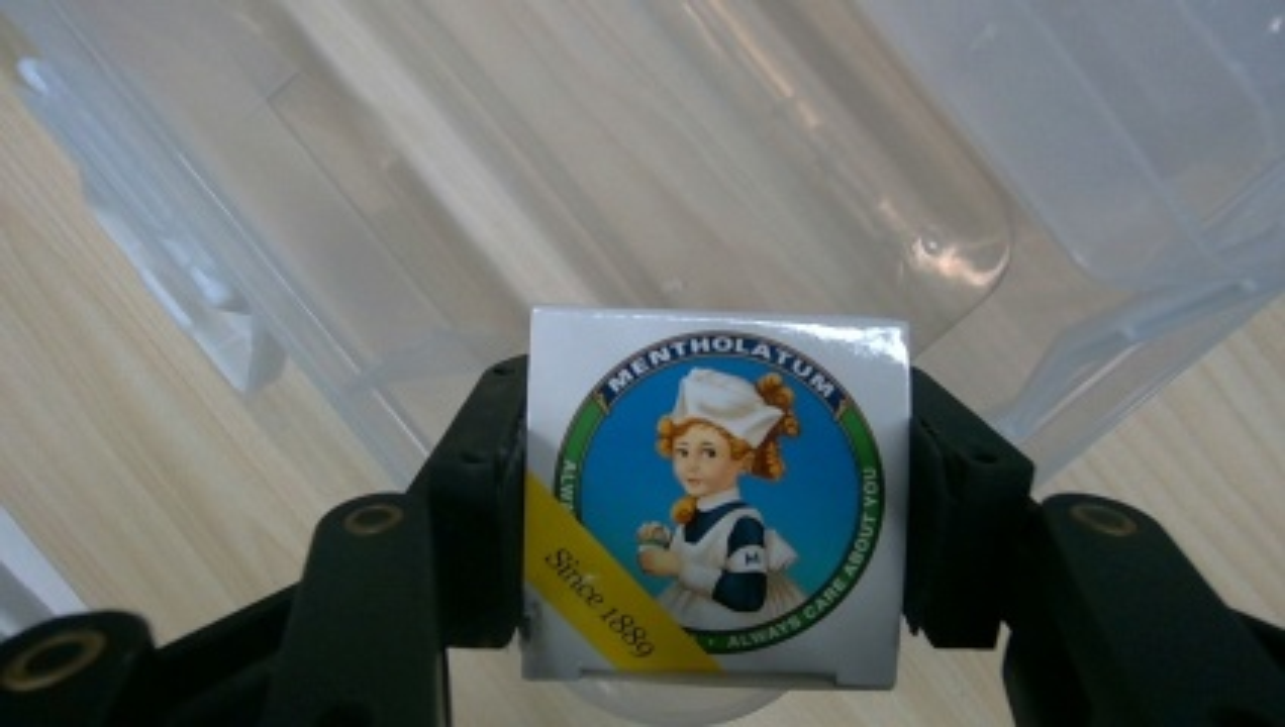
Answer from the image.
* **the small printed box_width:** 46 millimetres
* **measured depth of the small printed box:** 81 millimetres
